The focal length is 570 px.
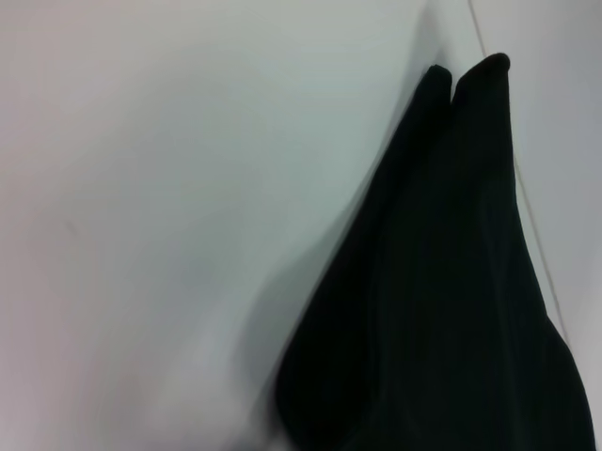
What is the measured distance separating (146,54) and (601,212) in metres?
0.580

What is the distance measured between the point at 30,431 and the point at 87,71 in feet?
0.266

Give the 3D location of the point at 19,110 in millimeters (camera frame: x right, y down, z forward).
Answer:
(-58, -25, 122)

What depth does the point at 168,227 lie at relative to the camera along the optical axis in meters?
0.153

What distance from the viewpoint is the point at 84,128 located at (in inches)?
5.25

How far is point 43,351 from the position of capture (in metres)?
0.126

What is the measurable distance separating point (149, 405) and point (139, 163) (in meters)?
0.062

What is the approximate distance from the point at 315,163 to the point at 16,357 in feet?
0.382

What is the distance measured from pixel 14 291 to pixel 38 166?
0.089 ft

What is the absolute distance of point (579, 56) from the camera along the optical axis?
0.526 metres

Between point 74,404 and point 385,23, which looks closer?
point 74,404

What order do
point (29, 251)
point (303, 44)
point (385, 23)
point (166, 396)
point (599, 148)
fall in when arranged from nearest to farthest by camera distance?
point (29, 251)
point (166, 396)
point (303, 44)
point (385, 23)
point (599, 148)

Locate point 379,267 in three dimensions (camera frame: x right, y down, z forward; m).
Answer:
(0.032, 0.015, 0.215)

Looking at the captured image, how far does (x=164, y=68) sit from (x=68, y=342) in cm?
7.3

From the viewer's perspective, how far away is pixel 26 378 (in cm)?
12.4

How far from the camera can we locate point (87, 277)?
13.5 centimetres

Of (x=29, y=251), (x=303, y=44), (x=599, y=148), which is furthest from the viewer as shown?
(x=599, y=148)

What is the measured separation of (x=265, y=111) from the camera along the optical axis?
182mm

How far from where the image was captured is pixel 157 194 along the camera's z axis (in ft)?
0.492

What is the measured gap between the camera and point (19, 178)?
0.400ft

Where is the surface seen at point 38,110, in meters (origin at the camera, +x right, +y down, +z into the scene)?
(-0.055, -0.026, 0.125)

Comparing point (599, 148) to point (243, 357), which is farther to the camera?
point (599, 148)

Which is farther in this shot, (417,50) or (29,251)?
(417,50)
